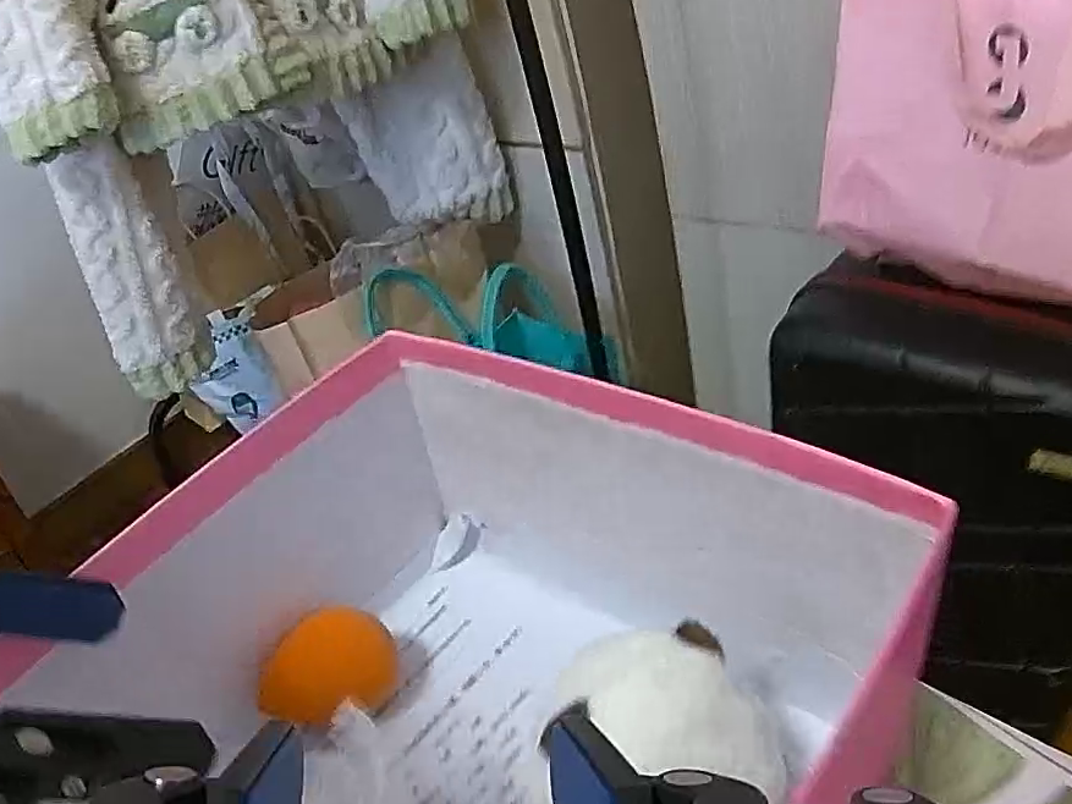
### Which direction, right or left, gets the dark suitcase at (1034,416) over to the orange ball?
left

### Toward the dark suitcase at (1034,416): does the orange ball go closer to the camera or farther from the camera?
farther

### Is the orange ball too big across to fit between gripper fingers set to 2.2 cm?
yes

